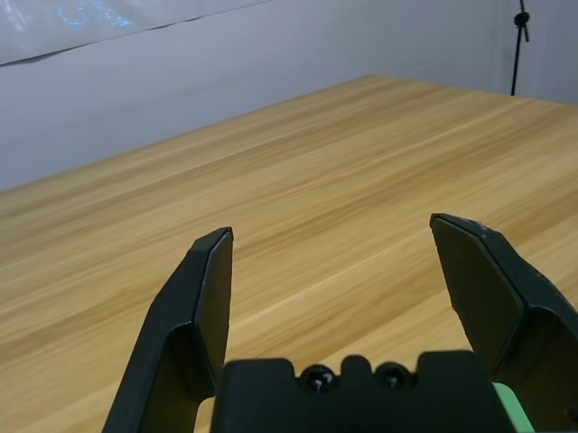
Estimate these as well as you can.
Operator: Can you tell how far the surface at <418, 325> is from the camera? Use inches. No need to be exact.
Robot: 12 inches
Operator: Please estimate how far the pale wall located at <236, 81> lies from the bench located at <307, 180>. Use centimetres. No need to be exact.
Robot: 52 centimetres
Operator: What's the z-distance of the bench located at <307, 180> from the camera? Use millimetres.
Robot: 543 millimetres
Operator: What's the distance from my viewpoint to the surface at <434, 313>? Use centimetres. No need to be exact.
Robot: 32 centimetres
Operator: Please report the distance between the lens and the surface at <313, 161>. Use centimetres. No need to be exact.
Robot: 60 centimetres
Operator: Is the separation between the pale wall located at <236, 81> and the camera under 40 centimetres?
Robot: No
